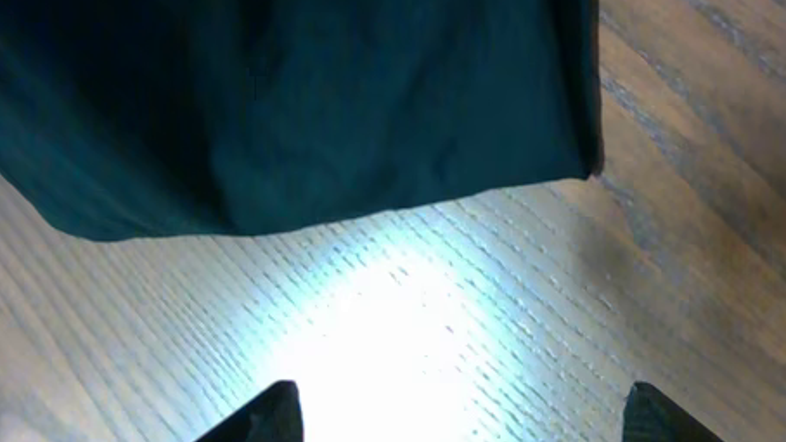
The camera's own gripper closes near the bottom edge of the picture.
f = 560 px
**Question:** Let me know the depth of the dark cloth at (253, 73). (Unit: millimetres) Roughly is fine. Number only.
**Answer:** 182

**Question:** side-to-side offset of the dark cloth at (253, 73) from fingertips
(Unit: millimetres) Roughly is fine.
**Answer:** 68 left

**Question:** Please tell me how far I should go up or down in the end effector's frame to center on the dark cloth at (253, 73). (Unit: millimetres) Roughly is fine.
**Answer:** 39 up

